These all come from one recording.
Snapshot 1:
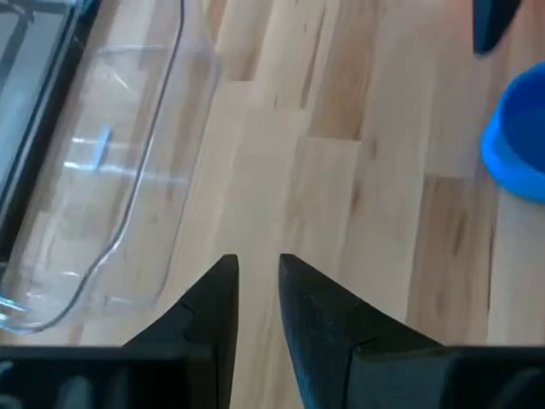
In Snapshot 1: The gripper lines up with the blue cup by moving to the right.
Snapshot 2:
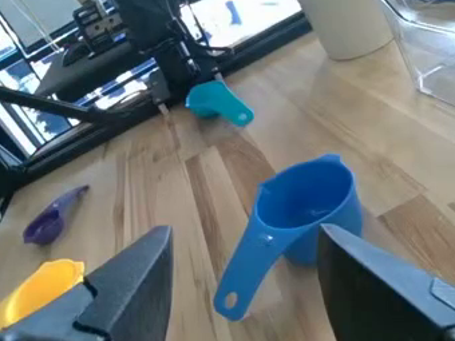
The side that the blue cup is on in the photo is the right.
